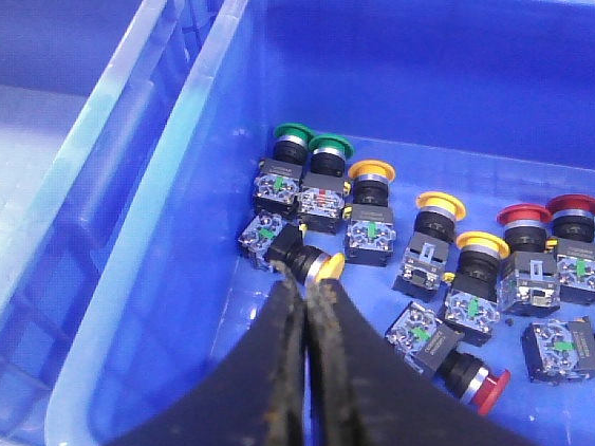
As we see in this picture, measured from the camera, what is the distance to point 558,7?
32.5cm

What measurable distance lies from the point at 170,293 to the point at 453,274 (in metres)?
0.203

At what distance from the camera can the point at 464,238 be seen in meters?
0.384

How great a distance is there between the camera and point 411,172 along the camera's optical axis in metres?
0.446

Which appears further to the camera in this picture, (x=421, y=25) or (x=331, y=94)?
(x=331, y=94)

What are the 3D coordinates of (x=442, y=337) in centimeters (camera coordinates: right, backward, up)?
(9.5, -34.5, -7.5)

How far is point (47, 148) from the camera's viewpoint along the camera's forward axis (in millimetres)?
461

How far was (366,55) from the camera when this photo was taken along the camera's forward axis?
0.383m

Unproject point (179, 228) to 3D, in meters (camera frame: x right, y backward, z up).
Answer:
(-0.061, -0.270, -0.003)

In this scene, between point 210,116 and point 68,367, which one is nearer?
point 68,367

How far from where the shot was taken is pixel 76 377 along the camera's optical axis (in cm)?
20.5

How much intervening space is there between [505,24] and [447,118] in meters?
0.096

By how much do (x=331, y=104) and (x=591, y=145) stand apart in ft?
0.701

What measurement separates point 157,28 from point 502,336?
0.315m

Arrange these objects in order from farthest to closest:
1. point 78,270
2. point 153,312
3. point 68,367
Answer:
point 78,270 → point 153,312 → point 68,367

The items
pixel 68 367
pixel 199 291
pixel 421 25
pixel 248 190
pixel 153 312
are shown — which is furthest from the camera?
pixel 248 190

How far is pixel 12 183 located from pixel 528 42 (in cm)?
42.0

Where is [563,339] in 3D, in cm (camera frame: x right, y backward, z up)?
(17.5, -34.6, -7.7)

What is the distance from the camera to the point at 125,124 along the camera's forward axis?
297mm

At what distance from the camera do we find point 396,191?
43.7 centimetres

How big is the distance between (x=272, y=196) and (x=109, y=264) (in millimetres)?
187

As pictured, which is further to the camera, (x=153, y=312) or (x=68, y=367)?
(x=153, y=312)

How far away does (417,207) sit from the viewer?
428 millimetres
